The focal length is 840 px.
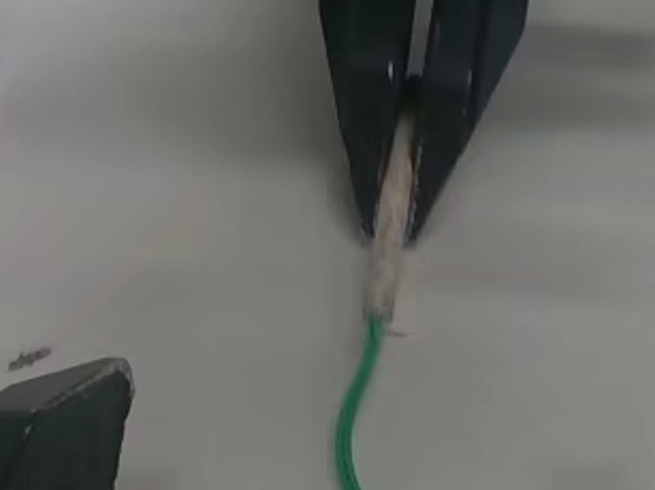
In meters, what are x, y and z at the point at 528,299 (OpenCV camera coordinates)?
(0.034, 0.009, 0.141)

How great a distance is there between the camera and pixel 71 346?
13.8 centimetres

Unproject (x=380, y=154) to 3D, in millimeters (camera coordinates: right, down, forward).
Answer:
(9, -15, 140)

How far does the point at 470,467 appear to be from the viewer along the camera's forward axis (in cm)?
12.3

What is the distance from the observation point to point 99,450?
0.09m

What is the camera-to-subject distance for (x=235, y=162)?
0.529ft

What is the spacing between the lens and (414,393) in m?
0.13

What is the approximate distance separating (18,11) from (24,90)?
1.02 inches

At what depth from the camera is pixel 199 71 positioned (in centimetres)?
17.7

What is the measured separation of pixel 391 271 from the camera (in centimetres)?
14.0

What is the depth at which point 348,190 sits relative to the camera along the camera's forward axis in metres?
0.16

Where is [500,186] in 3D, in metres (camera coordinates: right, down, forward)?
(0.032, -0.011, 0.156)

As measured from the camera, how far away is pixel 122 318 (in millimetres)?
141

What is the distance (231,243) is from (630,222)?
2.81 inches
